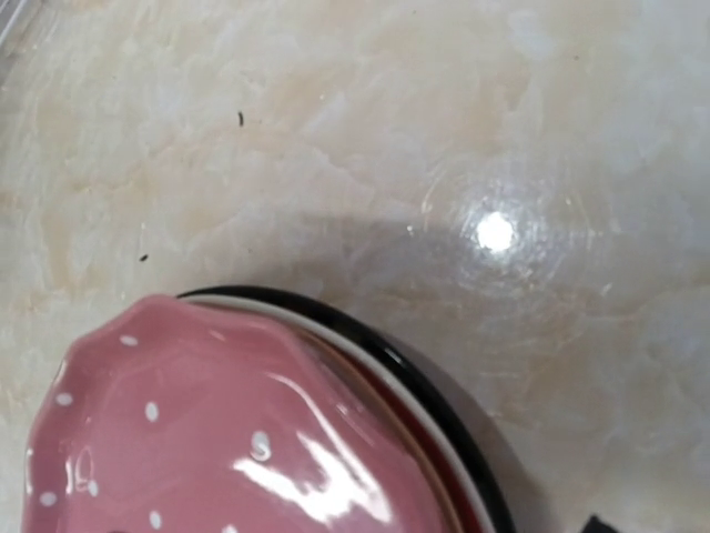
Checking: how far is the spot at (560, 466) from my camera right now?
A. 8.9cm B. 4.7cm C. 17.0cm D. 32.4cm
C. 17.0cm
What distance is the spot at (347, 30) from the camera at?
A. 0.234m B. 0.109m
A. 0.234m
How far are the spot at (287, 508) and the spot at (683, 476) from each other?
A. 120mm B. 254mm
A. 120mm
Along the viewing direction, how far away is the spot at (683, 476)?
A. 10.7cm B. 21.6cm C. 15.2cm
C. 15.2cm
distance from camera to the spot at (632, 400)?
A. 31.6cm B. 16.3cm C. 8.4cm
B. 16.3cm
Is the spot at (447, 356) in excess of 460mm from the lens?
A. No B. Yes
A. No
